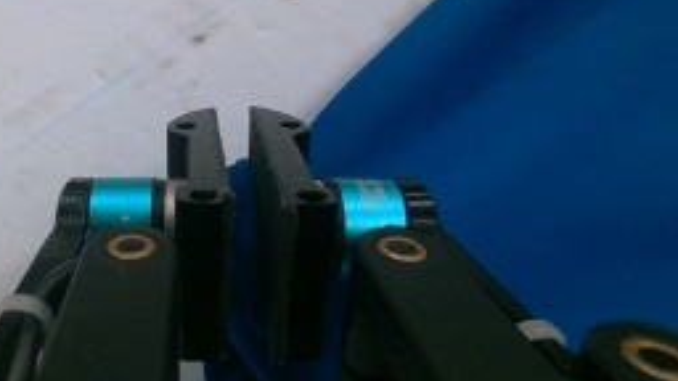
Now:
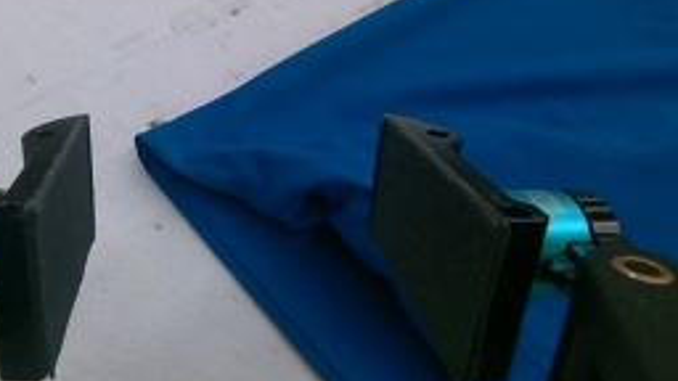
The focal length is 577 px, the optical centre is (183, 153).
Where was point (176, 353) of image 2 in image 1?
out of view
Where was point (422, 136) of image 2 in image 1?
on the gripper
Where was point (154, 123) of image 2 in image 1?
hidden
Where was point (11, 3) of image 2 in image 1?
out of view
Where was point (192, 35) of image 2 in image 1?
[135, 89]
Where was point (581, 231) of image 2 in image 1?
on the gripper
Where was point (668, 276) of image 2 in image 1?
on the gripper
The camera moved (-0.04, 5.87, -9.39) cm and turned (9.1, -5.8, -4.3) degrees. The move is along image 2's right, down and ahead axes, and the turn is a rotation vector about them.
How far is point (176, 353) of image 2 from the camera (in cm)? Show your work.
Match in image 1: out of view, so can't triangulate
Depth by eye ≈ 16.4 cm
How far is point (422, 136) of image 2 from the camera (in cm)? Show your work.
Match in image 1: it moves with the camera, so can't triangulate
Depth by eye ≈ 9.8 cm
